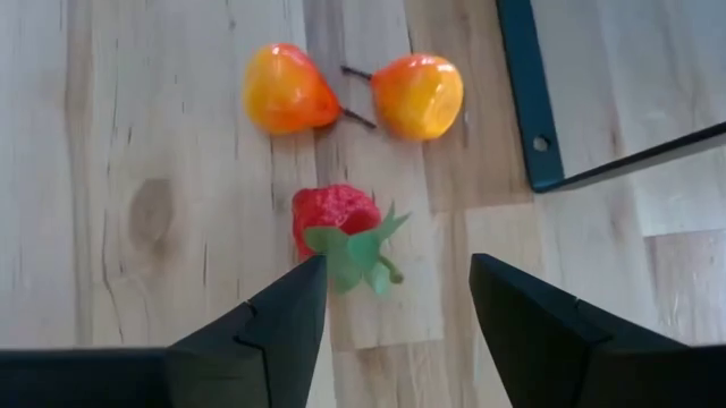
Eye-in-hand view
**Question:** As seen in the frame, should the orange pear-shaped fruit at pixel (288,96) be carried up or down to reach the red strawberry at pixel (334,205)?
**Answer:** down

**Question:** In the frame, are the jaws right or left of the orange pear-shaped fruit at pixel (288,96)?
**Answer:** right

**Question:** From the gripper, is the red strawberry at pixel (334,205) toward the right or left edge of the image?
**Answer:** left

